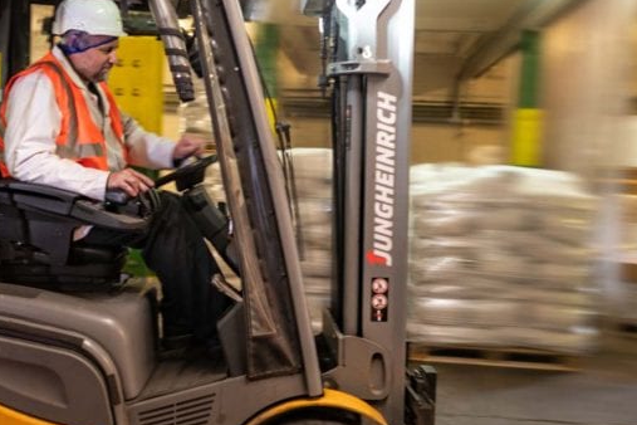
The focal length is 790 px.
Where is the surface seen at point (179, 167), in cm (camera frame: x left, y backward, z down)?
(60, -341, -19)

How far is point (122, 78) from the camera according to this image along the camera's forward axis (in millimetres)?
5935

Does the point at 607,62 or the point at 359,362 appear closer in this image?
the point at 359,362

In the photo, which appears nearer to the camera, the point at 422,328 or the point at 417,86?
the point at 422,328

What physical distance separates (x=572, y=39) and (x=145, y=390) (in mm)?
7527

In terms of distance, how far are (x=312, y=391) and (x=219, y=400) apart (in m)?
0.33

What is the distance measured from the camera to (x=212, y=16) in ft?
8.79

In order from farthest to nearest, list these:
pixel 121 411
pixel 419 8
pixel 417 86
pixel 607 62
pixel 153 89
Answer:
pixel 417 86, pixel 419 8, pixel 607 62, pixel 153 89, pixel 121 411

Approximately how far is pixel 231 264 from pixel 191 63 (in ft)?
2.43

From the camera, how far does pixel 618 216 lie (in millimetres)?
7823

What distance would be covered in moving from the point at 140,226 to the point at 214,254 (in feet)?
2.11

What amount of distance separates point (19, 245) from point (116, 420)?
28.1 inches

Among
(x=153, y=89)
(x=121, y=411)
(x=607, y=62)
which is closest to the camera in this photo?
(x=121, y=411)

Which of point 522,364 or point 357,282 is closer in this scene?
point 357,282

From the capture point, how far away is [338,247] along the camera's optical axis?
3.17 meters

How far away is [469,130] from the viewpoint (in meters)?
18.6

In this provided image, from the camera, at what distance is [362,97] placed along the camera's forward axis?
2966 millimetres

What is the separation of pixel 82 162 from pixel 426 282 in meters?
4.31

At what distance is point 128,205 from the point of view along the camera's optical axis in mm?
2865

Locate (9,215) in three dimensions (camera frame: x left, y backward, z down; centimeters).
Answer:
(109, -275, 1)

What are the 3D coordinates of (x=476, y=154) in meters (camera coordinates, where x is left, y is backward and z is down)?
(-2.30, -11.78, -0.84)

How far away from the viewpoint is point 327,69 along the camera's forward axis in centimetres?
312

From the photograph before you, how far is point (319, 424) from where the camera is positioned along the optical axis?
9.07 ft
